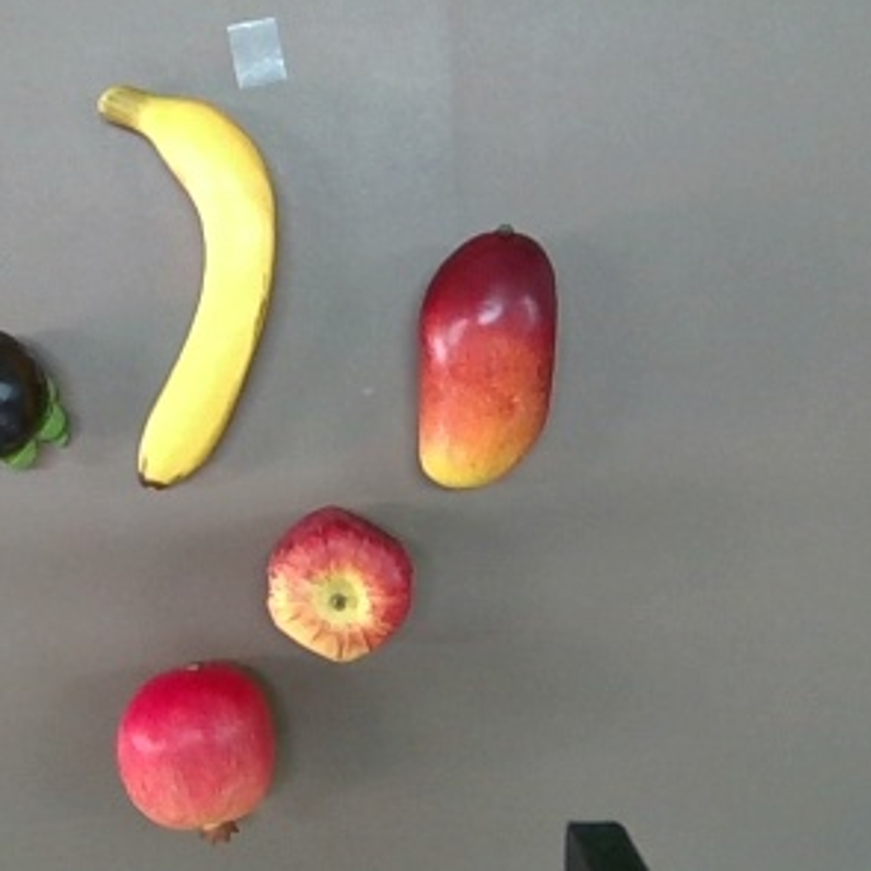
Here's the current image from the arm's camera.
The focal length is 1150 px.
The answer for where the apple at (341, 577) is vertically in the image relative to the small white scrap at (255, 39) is down.
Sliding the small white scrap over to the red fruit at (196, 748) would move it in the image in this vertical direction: down.
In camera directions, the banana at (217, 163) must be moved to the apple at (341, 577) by 57 mm right, 190 mm down and 2 mm forward.
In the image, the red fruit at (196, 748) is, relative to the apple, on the left.
